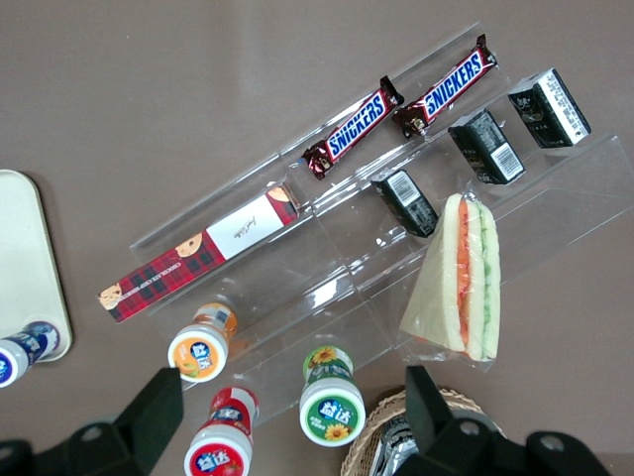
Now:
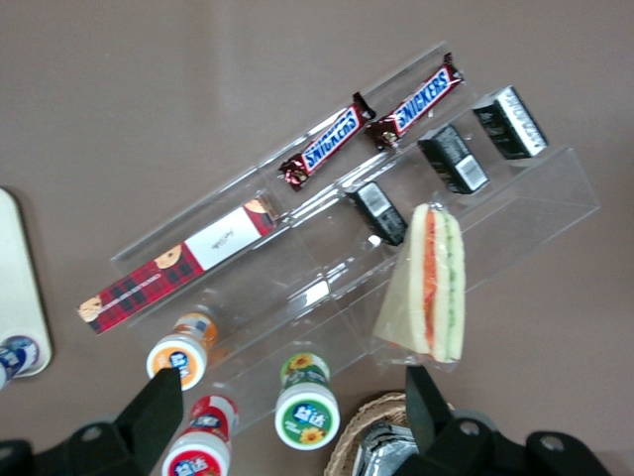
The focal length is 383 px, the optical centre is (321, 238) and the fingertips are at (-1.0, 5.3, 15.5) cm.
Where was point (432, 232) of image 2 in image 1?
[465, 223]
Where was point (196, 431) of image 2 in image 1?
[218, 424]
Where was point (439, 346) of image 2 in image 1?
[474, 344]
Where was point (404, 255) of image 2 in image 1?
[435, 247]
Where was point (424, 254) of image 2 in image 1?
[457, 246]
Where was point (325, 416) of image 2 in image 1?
[351, 413]
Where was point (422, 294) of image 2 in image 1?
[455, 288]
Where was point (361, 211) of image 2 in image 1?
[388, 201]
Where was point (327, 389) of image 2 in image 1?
[352, 384]
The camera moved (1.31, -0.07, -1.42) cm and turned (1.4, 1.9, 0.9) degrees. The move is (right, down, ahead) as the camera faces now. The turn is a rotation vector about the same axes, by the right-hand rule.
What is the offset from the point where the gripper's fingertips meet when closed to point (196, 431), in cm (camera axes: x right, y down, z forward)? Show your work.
Same point in image 1: (218, 424)
Lens distortion: small
Without the rotation = (218, 424) rotated by (-1.4, -1.9, -0.9) degrees = (206, 439)
Disparity in x = 206 - 196 = 10 px
Pixels from centre = 206 - 321 = -115 px
Depth = (focal length · move right - pixels from centre · move ahead) / disparity = (383 · 1.31 - (-115) · (-1.42)) / 10 = (501.73 - 163.3) / 10 = 338.43 / 10 = 33.8 cm
Right of the camera ≈ -11.2 cm
Down from the camera ≈ 17.2 cm
Offset = (right, down, depth) - fingertips = (-11.2, 17.2, 33.8) - (-1.0, 5.3, 15.5) = (-10.2, 11.9, 18.3) cm
Between the fingers? no
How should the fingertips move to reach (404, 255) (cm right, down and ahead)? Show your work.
Same point in image 1: (435, 247)
Lens distortion: small
Without the rotation = (435, 247) rotated by (-1.4, -1.9, -0.9) degrees = (422, 255)
Disparity in x = 422 - 404 = 18 px
Pixels from centre = 422 - 321 = 101 px
Depth = (focal length · move right - pixels from centre · move ahead) / disparity = (383 · 1.31 - 101 · (-1.42)) / 18 = (501.73 - (-143.42)) / 18 = 645.15 / 18 = 35.8 cm
Right of the camera = (x - centre x) · depth / focal length = (404 - 321) · 35.8 / 383 = 7.8 cm
Down from the camera = (y - centre y) · depth / focal length = (255 - 238) · 35.8 / 383 = 1.6 cm
Offset = (right, down, depth) - fingertips = (7.8, 1.6, 35.8) - (-1.0, 5.3, 15.5) = (8.8, -3.7, 20.3) cm
Between the fingers? no
